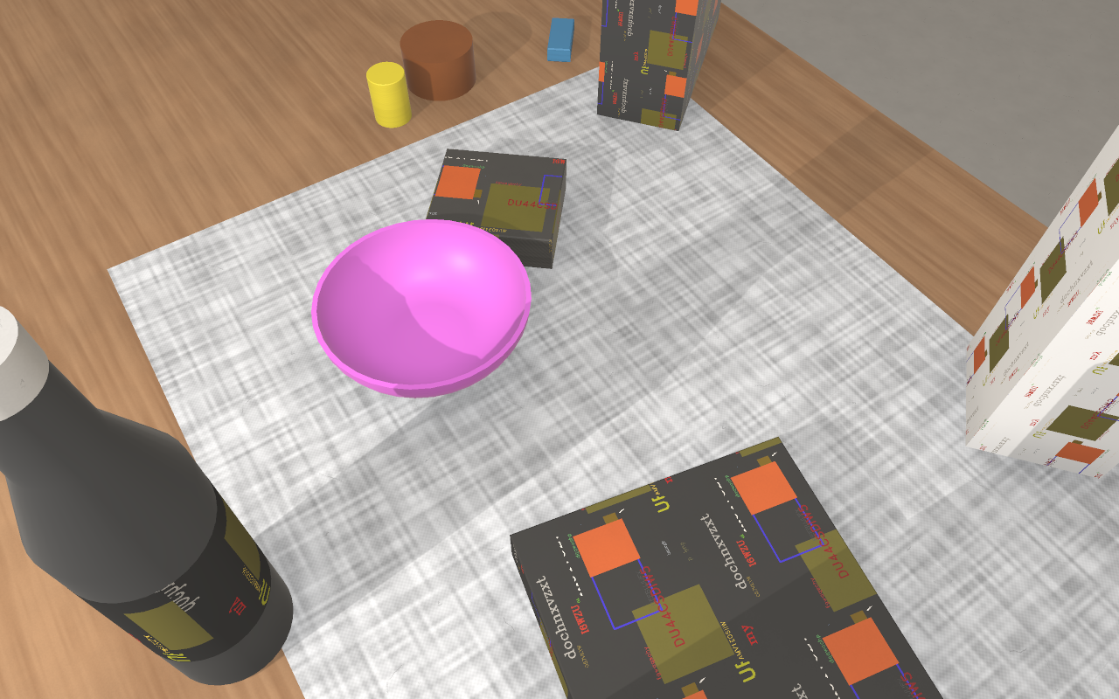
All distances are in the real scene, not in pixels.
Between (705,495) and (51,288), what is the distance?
1.418ft

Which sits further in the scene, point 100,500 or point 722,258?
point 722,258

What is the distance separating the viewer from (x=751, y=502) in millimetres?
420

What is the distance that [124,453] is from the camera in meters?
0.27

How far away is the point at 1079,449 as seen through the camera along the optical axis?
1.451ft

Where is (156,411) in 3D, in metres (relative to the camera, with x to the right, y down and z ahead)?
(-0.233, 0.036, 0.483)

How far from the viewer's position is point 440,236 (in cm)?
52.2

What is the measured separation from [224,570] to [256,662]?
0.08m

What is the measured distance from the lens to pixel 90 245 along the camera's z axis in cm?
55.9

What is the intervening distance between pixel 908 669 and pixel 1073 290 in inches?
7.33

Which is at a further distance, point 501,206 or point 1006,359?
point 501,206

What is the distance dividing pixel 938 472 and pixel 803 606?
0.424 feet

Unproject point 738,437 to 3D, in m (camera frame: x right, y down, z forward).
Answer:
(0.101, 0.050, 0.472)

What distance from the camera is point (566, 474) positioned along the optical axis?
45.8cm

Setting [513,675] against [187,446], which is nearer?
[513,675]

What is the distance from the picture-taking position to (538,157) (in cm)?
56.7

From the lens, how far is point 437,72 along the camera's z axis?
0.63 meters

